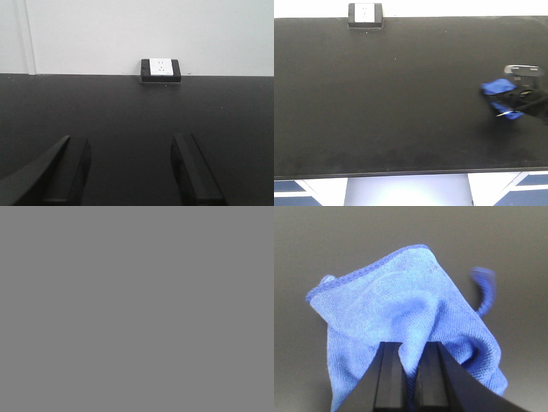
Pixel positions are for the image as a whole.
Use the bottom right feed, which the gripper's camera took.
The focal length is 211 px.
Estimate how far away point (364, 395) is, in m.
0.072
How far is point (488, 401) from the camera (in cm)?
6.5
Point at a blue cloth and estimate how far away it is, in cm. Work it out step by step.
Pixel: (403, 317)
Endpoints: (327, 335), (480, 317)
Span in pixels = sqrt((480 - 327)**2 + (335 - 317)**2) = 154 px
Real span ~ 10.5 cm
Depth = focal length * real span / span in pixels = 211 * 10.5 / 154 = 14.4 cm
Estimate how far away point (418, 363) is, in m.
0.094
